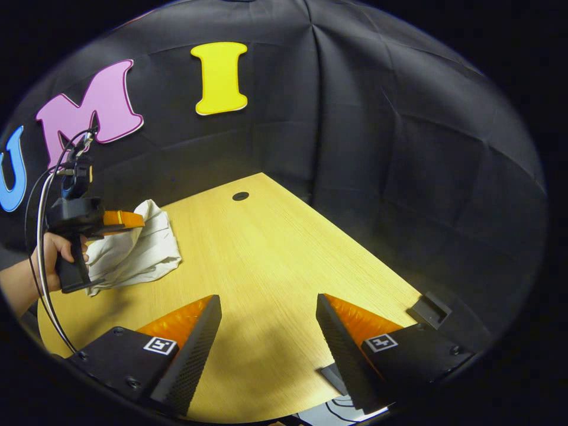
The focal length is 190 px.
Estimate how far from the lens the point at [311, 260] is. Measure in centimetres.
Roughly 36.2 centimetres from the viewpoint.
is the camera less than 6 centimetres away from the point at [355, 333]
no
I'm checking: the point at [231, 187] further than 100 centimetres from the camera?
no
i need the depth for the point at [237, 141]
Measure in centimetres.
I'd say 61.3 centimetres.
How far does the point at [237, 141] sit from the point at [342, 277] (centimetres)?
Somewhere around 58.1 centimetres.
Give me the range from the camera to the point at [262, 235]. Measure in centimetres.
Around 44.2 centimetres.
